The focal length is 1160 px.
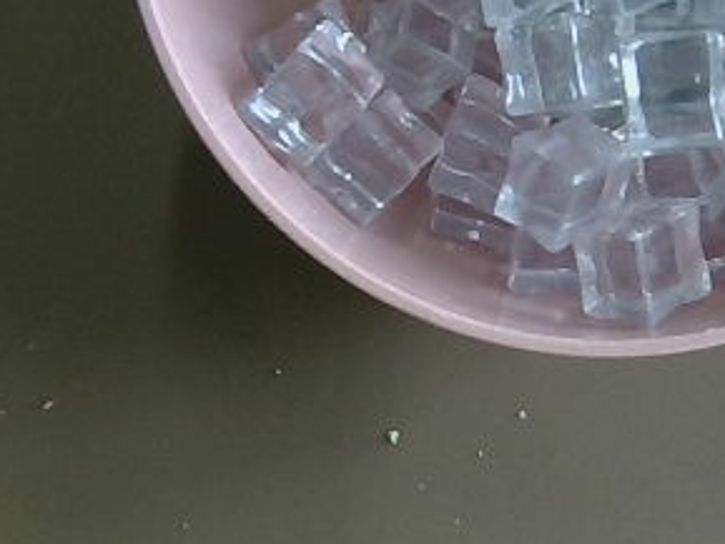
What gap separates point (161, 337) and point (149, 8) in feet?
0.40

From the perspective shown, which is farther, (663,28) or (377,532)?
(377,532)

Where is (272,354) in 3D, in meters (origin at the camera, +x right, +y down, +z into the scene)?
(-0.026, 0.024, 0.339)

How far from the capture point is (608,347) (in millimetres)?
232

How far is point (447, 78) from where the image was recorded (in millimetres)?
278

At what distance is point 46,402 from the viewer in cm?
34.5

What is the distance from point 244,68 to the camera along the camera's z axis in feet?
0.94

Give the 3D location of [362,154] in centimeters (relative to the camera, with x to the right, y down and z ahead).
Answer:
(0.0, -2.7, 27.4)

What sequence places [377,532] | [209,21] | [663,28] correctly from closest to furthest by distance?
[663,28]
[209,21]
[377,532]

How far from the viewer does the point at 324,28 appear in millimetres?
273

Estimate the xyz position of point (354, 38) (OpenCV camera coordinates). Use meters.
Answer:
(-0.001, -0.055, 0.279)

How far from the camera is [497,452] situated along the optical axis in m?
0.33

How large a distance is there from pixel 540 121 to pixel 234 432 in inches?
5.38

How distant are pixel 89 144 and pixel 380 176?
4.32 inches

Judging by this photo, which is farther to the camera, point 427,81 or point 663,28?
point 427,81

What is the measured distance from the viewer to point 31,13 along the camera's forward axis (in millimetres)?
351

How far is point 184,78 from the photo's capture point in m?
0.25

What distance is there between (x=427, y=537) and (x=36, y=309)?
0.13 m

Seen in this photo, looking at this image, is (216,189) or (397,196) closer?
(397,196)

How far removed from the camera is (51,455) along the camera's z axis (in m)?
0.34

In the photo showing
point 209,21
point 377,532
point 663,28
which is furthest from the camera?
point 377,532

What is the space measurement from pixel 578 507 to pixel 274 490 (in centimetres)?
8.8

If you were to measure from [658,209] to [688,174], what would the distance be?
10 mm
